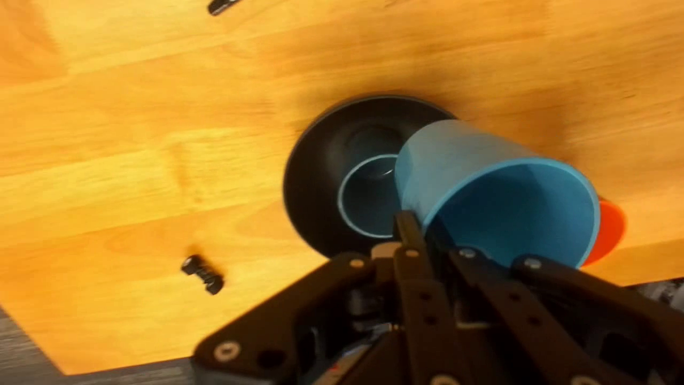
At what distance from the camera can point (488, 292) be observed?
0.100 m

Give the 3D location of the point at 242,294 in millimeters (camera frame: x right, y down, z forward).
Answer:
(-123, 121, 474)

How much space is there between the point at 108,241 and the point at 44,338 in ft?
0.643

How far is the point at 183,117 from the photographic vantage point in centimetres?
35.5

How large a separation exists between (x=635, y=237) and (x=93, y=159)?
1.919ft

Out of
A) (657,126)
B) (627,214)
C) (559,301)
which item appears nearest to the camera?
(559,301)

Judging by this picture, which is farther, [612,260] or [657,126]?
[612,260]

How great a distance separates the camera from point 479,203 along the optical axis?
0.223 m

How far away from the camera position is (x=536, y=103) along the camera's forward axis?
0.364m

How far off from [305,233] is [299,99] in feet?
0.395

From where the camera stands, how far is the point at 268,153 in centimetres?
37.8

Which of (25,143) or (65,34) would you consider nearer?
(65,34)

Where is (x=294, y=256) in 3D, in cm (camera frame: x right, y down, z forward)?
(-5.6, 7.0, 44.7)

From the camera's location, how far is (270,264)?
45.1 cm

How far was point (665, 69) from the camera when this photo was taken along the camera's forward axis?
35.2cm

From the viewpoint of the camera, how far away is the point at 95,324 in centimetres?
48.9

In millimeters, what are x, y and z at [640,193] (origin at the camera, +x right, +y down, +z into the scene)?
(320, -1, 423)

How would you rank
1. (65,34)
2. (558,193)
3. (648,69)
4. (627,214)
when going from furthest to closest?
1. (627,214)
2. (648,69)
3. (65,34)
4. (558,193)

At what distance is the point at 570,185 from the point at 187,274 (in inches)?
15.30

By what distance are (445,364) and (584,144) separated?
0.392 meters

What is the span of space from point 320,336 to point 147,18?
12.18 inches

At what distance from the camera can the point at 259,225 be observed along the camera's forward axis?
16.62 inches
